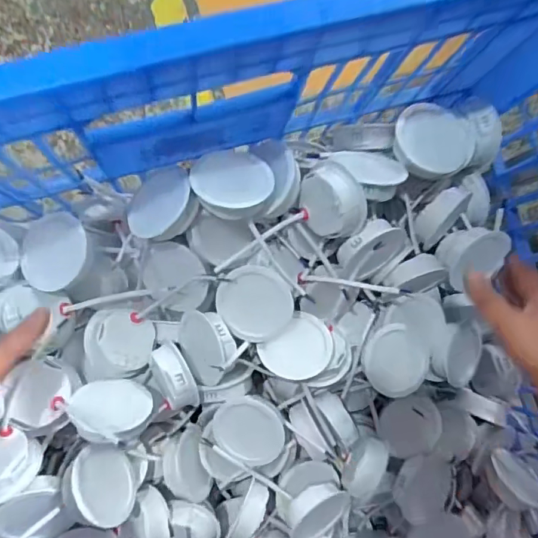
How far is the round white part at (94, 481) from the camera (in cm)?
41.7
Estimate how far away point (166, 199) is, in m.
0.417
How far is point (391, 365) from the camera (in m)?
0.469
